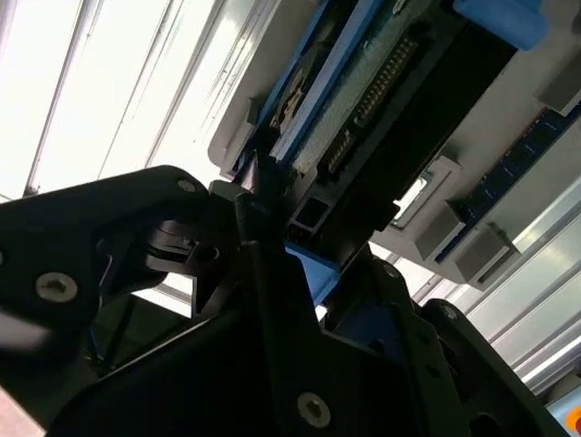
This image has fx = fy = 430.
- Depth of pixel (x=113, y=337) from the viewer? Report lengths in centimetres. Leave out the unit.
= 123.3
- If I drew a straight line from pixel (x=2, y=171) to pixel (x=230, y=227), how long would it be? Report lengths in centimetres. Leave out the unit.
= 24.0
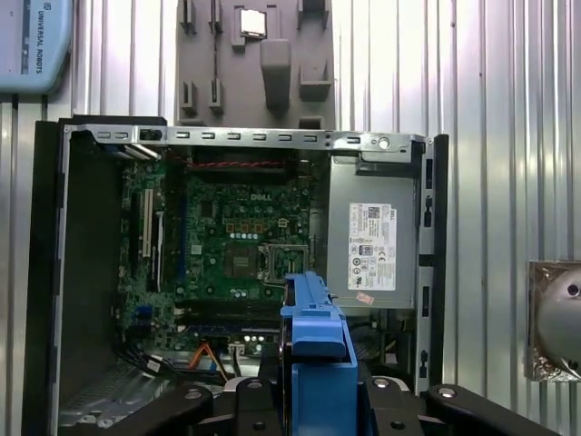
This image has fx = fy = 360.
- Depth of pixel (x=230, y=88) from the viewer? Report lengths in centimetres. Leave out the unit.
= 47.9
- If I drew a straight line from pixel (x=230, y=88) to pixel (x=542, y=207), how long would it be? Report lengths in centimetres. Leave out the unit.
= 45.4
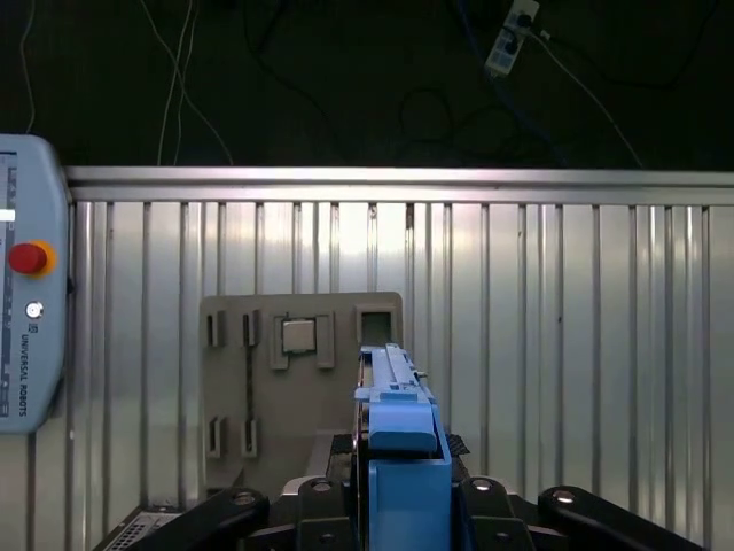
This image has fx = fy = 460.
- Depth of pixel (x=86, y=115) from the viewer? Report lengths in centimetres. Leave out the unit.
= 132.5
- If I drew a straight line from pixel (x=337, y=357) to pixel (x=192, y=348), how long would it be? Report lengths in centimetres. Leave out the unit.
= 15.5
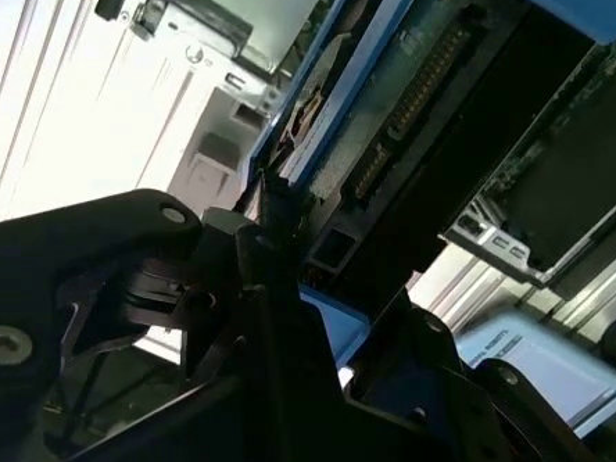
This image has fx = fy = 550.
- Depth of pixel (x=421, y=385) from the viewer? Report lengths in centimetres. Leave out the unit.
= 10.4
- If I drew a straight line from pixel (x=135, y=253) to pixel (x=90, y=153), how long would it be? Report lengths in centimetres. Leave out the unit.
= 46.8
